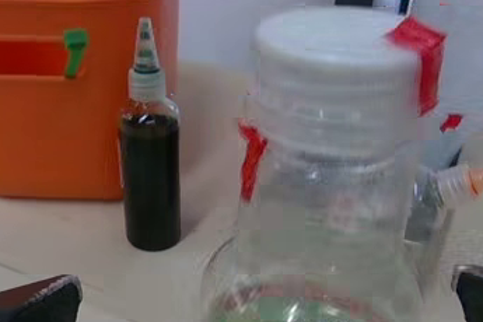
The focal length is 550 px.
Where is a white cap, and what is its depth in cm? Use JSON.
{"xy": [146, 76], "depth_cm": 32.1}
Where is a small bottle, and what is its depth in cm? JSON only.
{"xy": [149, 122], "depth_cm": 32.8}
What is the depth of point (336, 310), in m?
0.140
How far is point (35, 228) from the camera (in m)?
0.391
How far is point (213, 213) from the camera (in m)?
0.411
